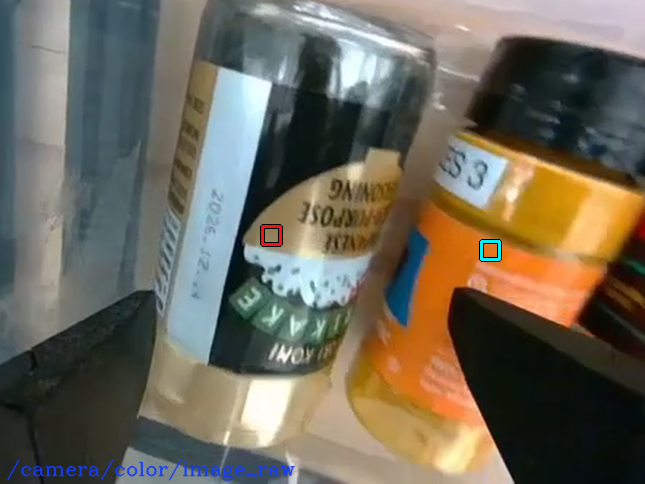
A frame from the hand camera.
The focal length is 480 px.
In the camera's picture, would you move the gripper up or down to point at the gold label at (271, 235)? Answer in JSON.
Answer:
{"answer": "up"}
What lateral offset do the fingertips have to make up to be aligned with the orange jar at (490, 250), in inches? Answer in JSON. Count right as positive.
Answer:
{"right_in": 1.8}
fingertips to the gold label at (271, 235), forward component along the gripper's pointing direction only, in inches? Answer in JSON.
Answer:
{"answer_in": 0.2}
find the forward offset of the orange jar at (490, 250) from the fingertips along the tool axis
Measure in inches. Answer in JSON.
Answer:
{"answer_in": 0.3}
